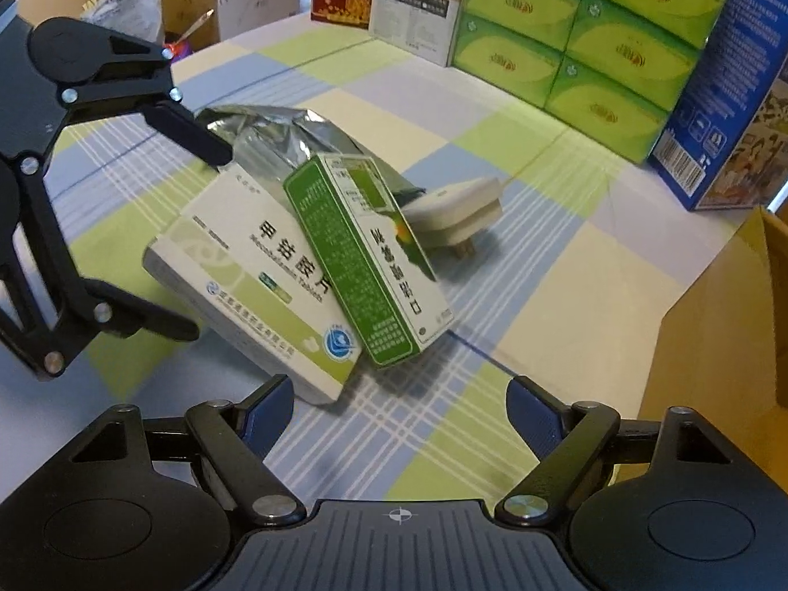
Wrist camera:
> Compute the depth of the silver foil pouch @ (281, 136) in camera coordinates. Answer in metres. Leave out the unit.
0.301
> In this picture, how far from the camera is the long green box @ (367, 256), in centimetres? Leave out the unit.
21.0
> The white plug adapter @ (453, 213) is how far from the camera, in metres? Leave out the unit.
0.256
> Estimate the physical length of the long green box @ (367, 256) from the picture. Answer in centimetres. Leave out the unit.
11.3
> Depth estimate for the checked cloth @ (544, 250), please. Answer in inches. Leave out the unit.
12.7
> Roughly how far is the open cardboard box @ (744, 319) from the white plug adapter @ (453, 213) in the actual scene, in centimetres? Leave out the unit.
17.8
